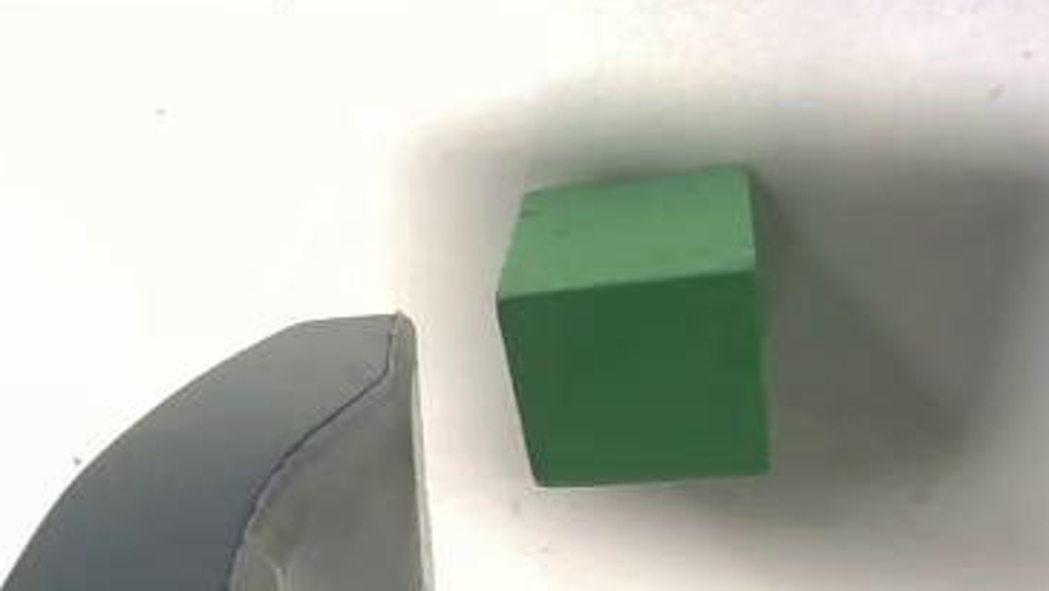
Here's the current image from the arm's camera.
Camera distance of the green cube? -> About 6.9 in.
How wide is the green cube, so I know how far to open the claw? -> About 1.6 in.
